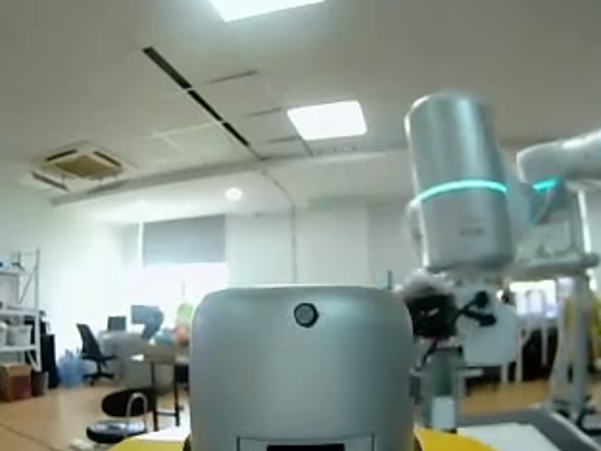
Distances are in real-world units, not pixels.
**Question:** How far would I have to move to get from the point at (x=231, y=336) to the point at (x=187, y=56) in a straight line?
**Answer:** around 9.1 feet

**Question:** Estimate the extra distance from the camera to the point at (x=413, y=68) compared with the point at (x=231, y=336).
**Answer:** around 8.7 feet

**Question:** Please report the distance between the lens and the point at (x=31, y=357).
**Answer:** around 12.8 feet

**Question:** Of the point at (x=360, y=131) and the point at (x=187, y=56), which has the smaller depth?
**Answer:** the point at (x=187, y=56)

